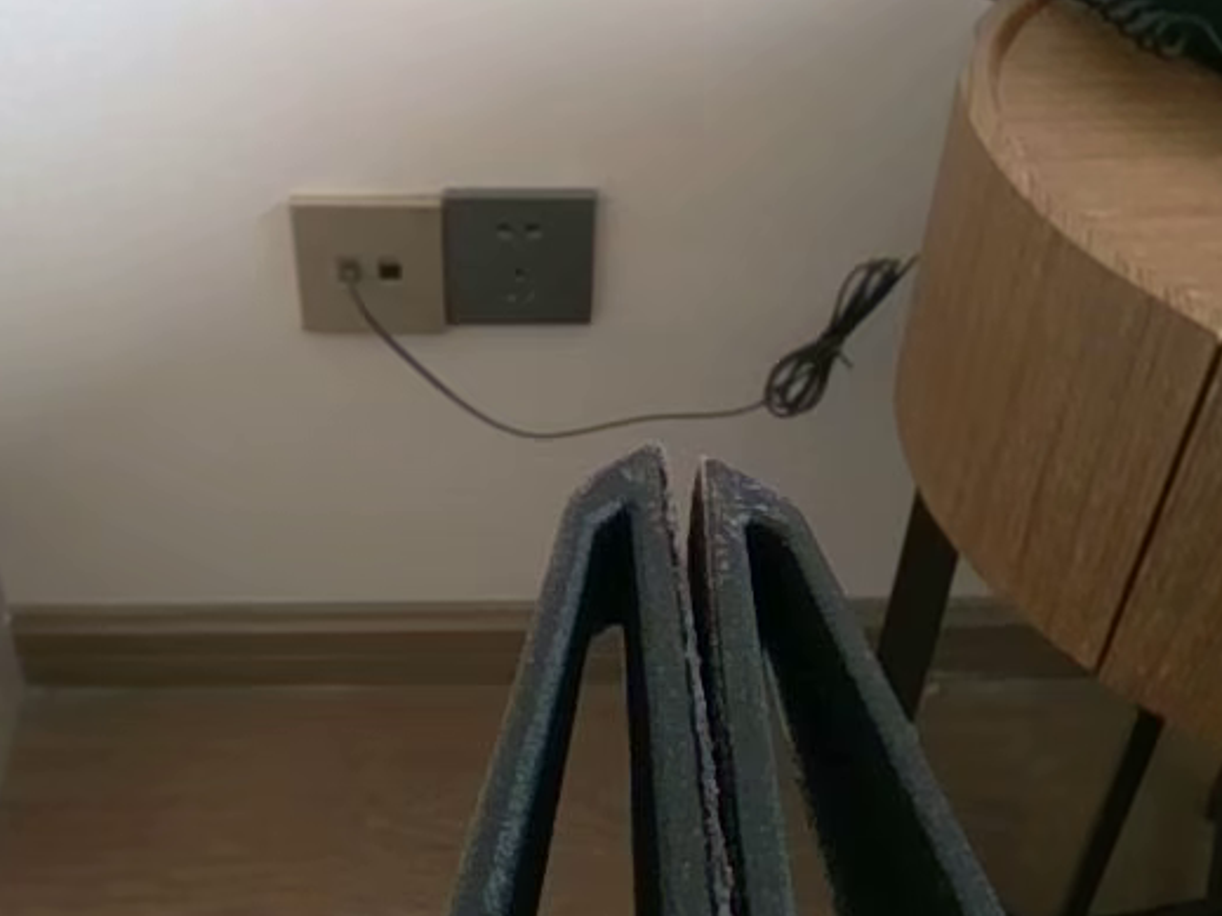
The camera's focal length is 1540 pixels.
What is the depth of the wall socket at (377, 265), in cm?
92.8
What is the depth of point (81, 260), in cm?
92.1
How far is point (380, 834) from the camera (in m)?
1.05
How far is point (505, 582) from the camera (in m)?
1.12
